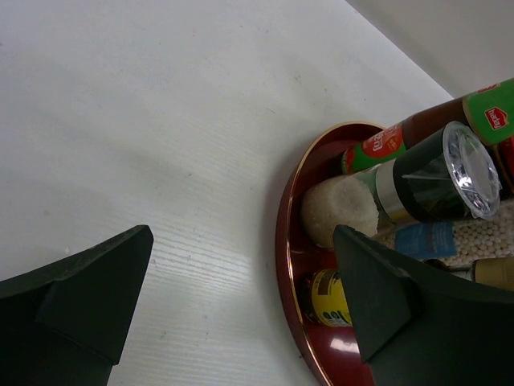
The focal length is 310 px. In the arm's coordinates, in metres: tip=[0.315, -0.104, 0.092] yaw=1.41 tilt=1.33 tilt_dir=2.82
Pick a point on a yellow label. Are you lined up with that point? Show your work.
Yellow label: pixel (329, 301)
Going straight down, the gripper lands at: (178, 261)
Error right in the image ≈ 0.101 m
Error up in the image ≈ -0.024 m
Image right, in the arm's axes = (cos(yaw), sin(yaw)) = (cos(1.41), sin(1.41)) = (0.160, 0.987)
Image up, in the arm's axes = (-sin(yaw), cos(yaw)) = (-0.987, 0.160)
Move = error right · image right + error up · image up = 0.101 · (0.160, 0.987) + (-0.024) · (-0.987, 0.160) = (0.040, 0.096) m
New position = tip + move = (0.315, -0.104) + (0.040, 0.096) = (0.355, -0.008) m
Length of the move = √(0.040² + 0.096²) = 0.104 m
Lined up (within 0.02 m)? 0.104 ≥ 0.02, so no
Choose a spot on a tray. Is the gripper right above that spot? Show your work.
Tray: pixel (329, 349)
Going straight down, the gripper lands at: (178, 261)
Error right in the image ≈ 0.133 m
Error up in the image ≈ -0.058 m
Image right, in the arm's axes = (cos(yaw), sin(yaw)) = (cos(1.41), sin(1.41)) = (0.160, 0.987)
Image up, in the arm's axes = (-sin(yaw), cos(yaw)) = (-0.987, 0.160)
Move = error right · image right + error up · image up = 0.133 · (0.160, 0.987) + (-0.058) · (-0.987, 0.160) = (0.079, 0.122) m
New position = tip + move = (0.315, -0.104) + (0.079, 0.122) = (0.394, 0.018) m
Length of the move = √(0.079² + 0.122²) = 0.145 m
Lined up (within 0.02 m)? 0.145 ≥ 0.02, so no
